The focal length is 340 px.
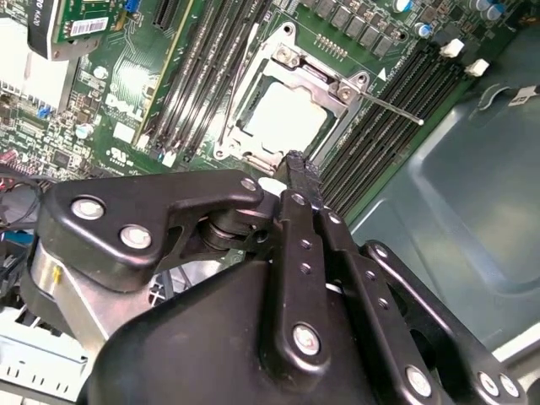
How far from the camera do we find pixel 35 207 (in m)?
0.27

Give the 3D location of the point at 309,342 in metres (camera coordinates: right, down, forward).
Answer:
(0.008, 0.027, 0.062)

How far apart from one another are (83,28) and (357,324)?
174 mm

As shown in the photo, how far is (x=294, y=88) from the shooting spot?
0.21 m

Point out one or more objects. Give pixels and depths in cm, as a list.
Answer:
- thin retention lever (389, 108): 22.0 cm

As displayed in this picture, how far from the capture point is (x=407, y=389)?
61mm

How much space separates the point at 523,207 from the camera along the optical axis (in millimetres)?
149

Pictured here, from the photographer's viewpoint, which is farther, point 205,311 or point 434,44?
point 434,44

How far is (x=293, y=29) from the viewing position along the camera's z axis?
19.8 cm

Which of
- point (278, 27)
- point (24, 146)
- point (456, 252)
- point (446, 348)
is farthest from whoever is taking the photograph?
point (24, 146)

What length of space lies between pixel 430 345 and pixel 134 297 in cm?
8.1

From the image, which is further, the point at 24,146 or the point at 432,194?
the point at 24,146

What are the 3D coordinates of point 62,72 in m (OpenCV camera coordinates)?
(-0.131, -0.081, 0.210)

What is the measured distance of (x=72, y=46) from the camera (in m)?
0.16

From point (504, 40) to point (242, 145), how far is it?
6.83 inches

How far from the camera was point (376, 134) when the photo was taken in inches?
9.03

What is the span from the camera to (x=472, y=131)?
0.662 ft

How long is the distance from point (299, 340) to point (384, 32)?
0.645ft
